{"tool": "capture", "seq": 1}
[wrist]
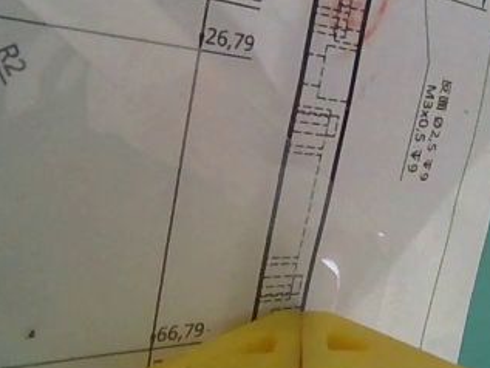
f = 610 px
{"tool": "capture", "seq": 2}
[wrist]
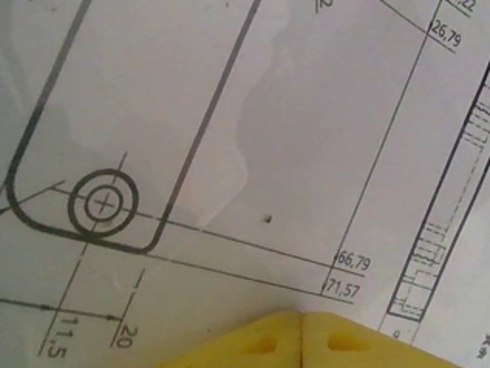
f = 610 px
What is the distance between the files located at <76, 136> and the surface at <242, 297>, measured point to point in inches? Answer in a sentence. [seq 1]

Measured point to point, the files located at <76, 136> and the surface at <242, 297> are 1.3 inches apart.

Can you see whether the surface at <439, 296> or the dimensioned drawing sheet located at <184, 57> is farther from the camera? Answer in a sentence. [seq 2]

Seen from the camera, of the surface at <439, 296> and the dimensioned drawing sheet located at <184, 57> the further one is the surface at <439, 296>.

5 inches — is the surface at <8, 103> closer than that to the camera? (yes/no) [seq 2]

yes

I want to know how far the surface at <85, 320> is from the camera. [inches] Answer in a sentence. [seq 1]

By my estimate, the surface at <85, 320> is 2.9 inches from the camera.

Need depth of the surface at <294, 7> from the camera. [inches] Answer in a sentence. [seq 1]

The surface at <294, 7> appears at a camera distance of 3.0 inches.

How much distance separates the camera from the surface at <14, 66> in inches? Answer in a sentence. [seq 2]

The z-distance from the camera to the surface at <14, 66> is 2.4 inches.

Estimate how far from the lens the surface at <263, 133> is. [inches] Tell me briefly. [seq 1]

The surface at <263, 133> is at a depth of 3.1 inches.

